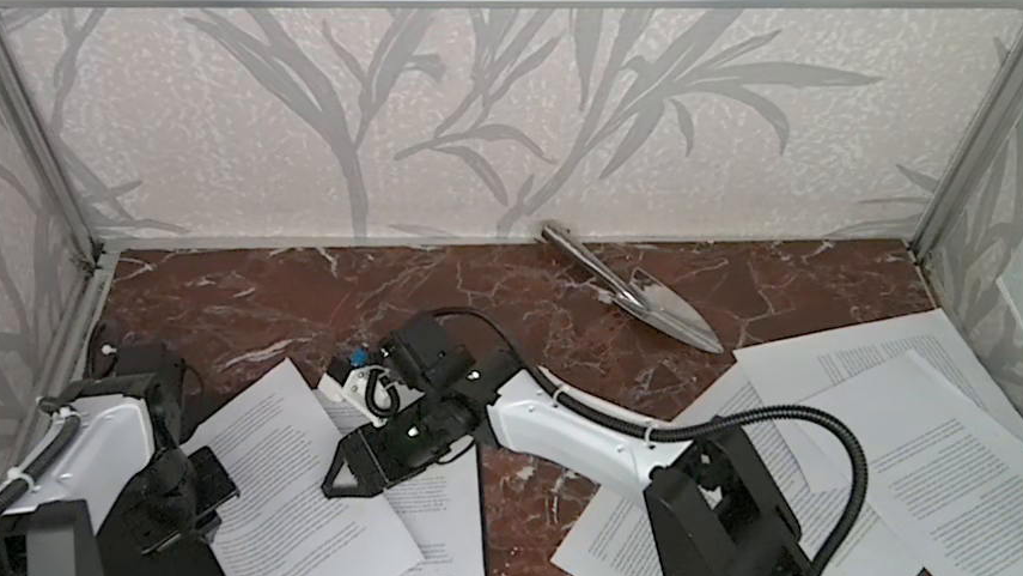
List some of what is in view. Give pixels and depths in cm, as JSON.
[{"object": "silver metal trowel", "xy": [640, 295], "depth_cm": 117.2}, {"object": "aluminium frame post", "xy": [83, 242], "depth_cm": 123.3}]
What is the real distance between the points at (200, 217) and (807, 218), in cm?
86.7
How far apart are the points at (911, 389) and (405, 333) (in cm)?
66.9
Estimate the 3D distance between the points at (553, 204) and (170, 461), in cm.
66.6
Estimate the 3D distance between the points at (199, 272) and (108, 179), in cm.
17.1
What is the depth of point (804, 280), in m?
1.212
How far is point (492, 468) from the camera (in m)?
1.015
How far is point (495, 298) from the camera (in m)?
1.177
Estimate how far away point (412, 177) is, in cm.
119.5
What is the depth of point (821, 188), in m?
1.223
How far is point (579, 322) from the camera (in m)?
1.157
